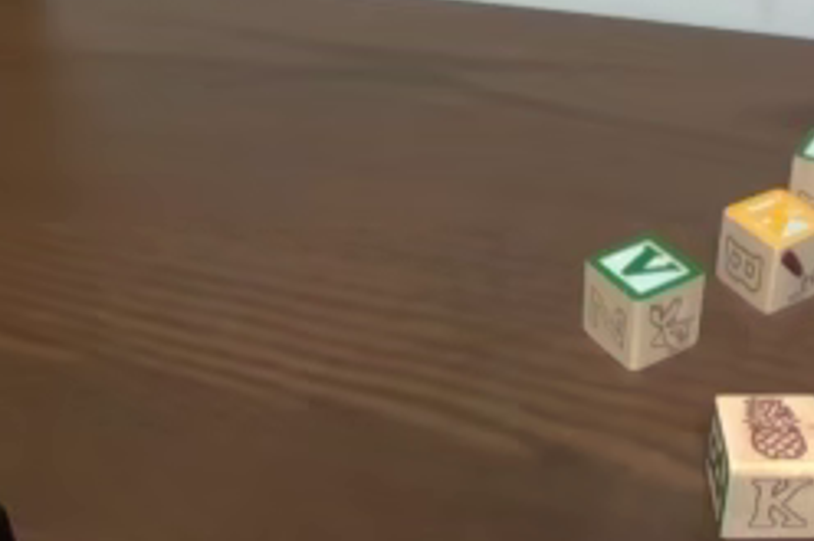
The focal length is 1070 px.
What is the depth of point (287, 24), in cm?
62.1
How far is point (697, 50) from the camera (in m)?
0.592
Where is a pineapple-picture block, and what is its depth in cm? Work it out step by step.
Location: (769, 463)
Endpoints: (774, 395), (774, 539)
Size in the image = 539 - 395 = 144 px
Real size ≈ 4.0 cm
Distance from the camera = focal length × real size / size in the image = 1070 × 4.0 / 144 = 29.7 cm
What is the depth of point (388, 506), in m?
0.313
